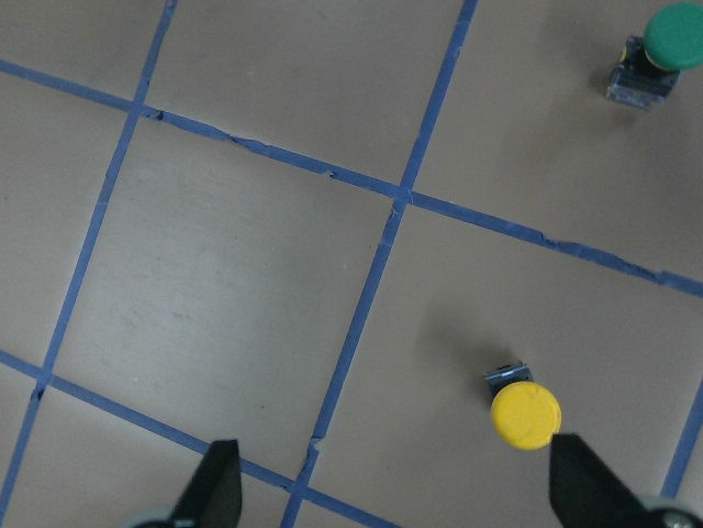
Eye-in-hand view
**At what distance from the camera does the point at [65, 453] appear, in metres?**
0.430 metres

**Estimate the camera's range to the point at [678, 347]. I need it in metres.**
0.347 metres

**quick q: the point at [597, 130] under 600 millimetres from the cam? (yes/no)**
yes

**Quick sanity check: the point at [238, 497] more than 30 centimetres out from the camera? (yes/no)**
no

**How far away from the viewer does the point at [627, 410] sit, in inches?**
13.9 inches

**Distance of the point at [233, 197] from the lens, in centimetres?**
41.0 centimetres

